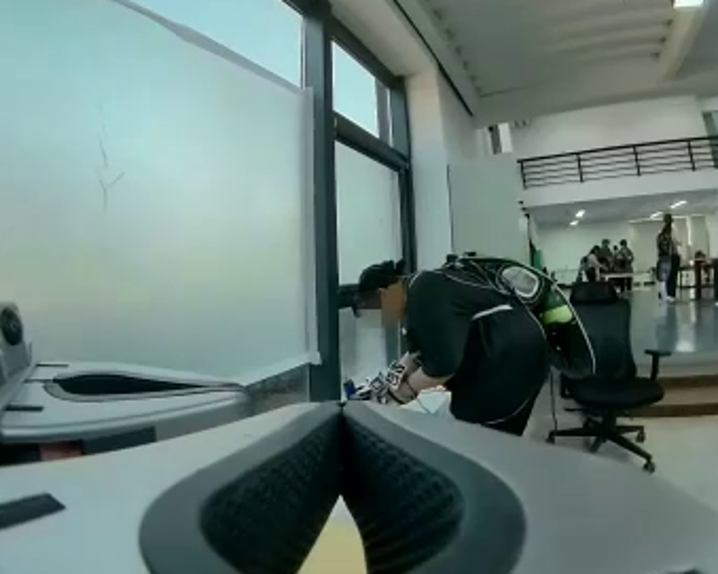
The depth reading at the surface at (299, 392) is 4 feet.
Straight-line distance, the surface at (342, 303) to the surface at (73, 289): 3 feet.
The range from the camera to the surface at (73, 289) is 2 feet.
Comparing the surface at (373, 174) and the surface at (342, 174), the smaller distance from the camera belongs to the surface at (342, 174).
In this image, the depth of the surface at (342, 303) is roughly 5 feet.
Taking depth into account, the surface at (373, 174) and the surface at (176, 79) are 4 feet apart.
